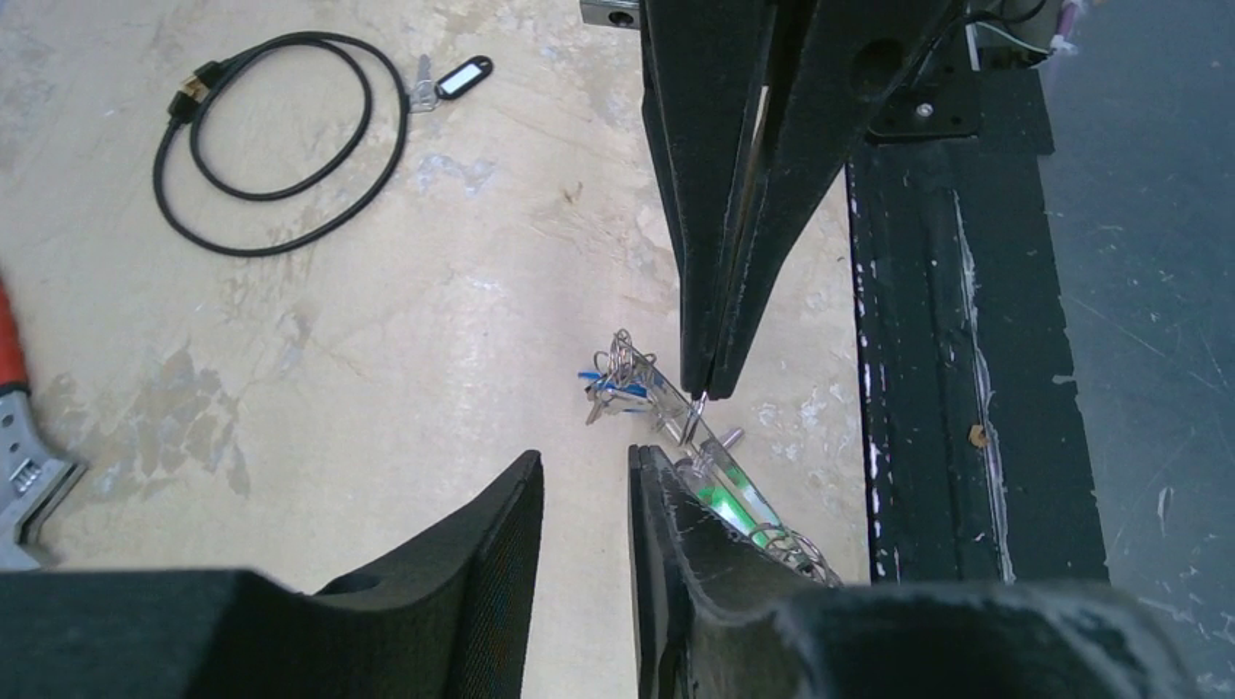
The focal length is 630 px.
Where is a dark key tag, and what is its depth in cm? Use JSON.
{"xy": [474, 72], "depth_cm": 45.8}
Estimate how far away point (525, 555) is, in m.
0.110
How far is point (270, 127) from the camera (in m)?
0.466
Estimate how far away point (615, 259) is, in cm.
39.9
